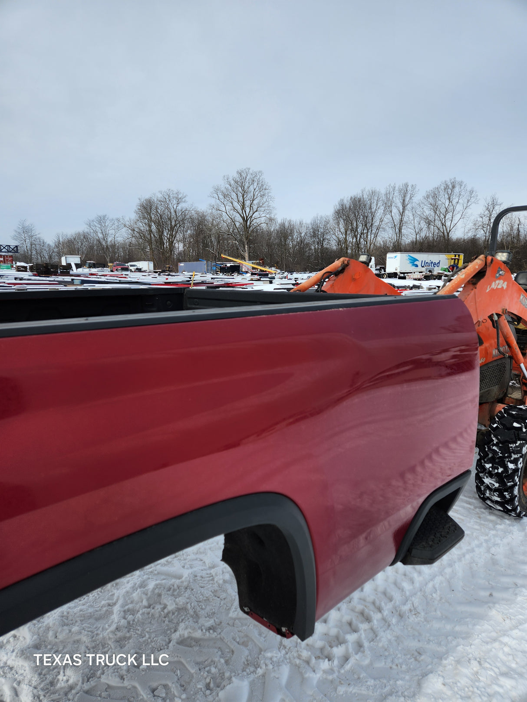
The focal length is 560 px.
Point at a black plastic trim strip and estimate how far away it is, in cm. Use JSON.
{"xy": [430, 501], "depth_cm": 212.6}
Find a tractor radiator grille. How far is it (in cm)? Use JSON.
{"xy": [495, 379], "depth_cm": 416.1}
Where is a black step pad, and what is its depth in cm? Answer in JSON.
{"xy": [433, 538], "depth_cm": 219.4}
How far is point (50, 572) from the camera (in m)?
1.37
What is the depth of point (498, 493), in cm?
347.2
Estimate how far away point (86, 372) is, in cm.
139.4
